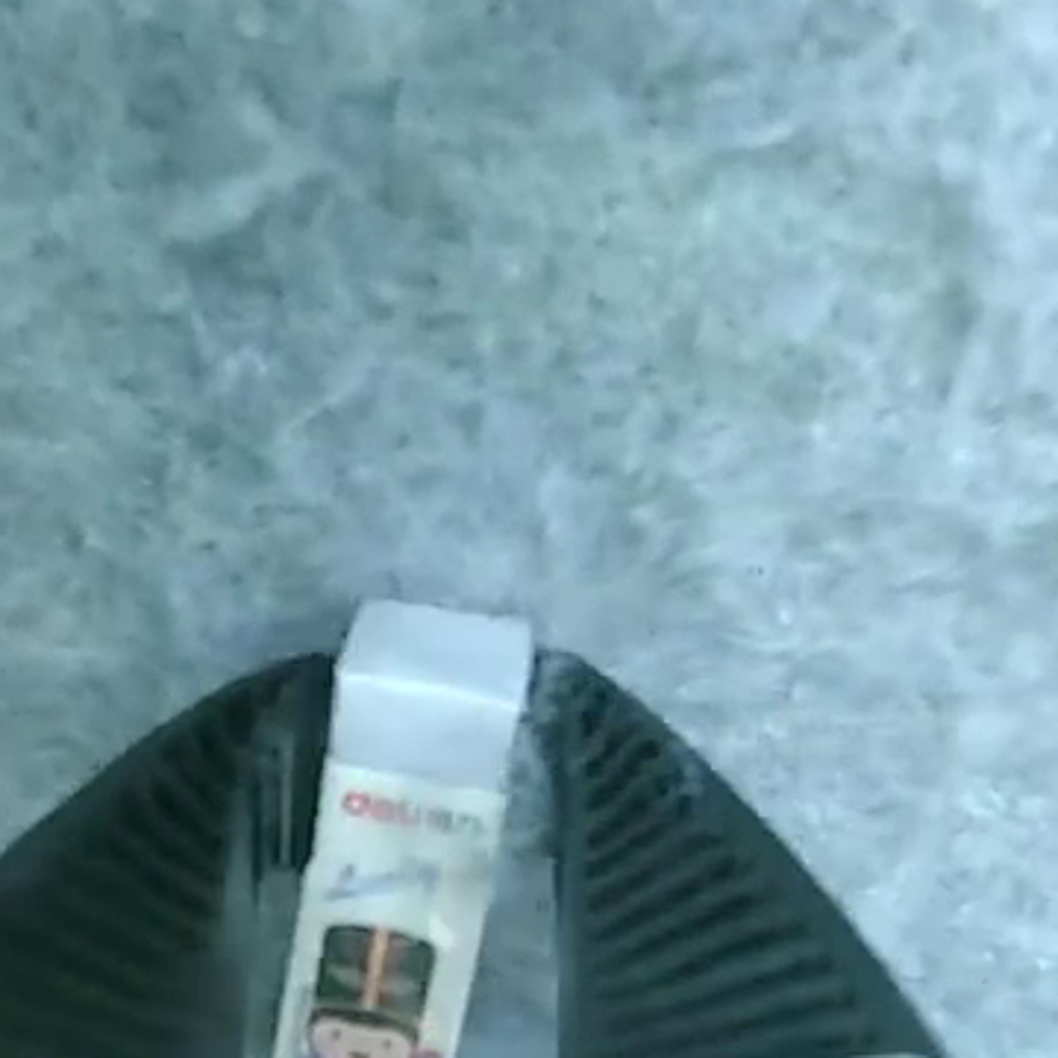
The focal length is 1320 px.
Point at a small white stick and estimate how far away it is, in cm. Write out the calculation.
Pixel: (421, 827)
Endpoints: (308, 868), (491, 899)
Size in pixels = sqrt((491 - 308)**2 + (899 - 868)**2) = 186 px
Physical size ~ 1.5 cm
Depth = focal length * physical size / size in pixels = 1320 * 1.5 / 186 = 10.6 cm
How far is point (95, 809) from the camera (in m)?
0.100
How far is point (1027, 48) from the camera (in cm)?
10.2
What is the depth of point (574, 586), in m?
0.119
